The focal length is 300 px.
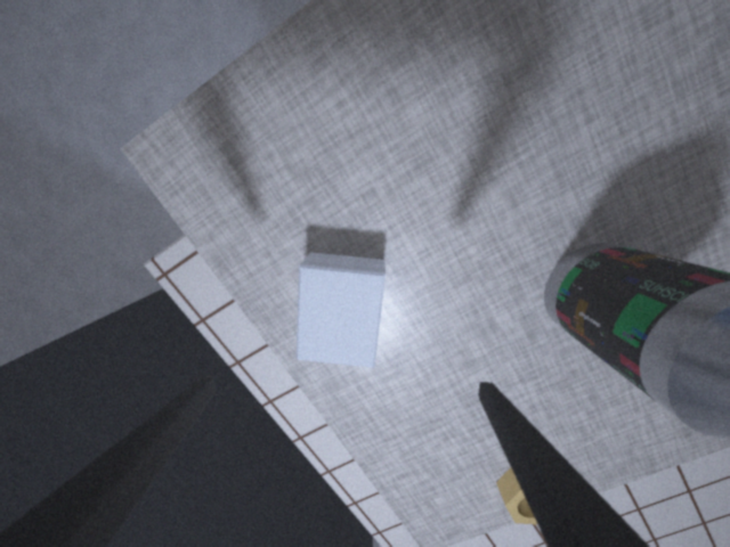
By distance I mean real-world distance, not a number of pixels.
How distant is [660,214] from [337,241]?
0.703 ft

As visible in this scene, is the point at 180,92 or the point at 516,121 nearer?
the point at 516,121

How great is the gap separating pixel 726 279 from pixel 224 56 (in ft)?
3.592

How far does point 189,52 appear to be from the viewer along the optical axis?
850 millimetres

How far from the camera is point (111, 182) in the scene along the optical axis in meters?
0.961

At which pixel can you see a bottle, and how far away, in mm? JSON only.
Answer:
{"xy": [651, 326], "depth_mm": 133}

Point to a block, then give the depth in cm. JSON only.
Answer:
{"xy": [339, 309], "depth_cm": 18.5}

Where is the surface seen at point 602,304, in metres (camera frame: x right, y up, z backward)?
(0.127, -0.017, -0.161)

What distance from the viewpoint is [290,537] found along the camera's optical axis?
50.2 centimetres

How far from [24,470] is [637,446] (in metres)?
0.550

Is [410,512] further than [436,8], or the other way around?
[410,512]

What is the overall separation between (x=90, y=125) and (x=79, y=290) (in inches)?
22.07

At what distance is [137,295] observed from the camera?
106.8cm

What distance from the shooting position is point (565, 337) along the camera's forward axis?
22.5 centimetres

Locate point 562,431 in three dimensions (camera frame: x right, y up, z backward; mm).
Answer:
(163, -130, -248)

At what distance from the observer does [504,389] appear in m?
0.239

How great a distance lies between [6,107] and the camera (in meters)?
0.910

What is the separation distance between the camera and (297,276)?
22.0 centimetres

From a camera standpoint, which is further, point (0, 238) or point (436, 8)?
point (0, 238)
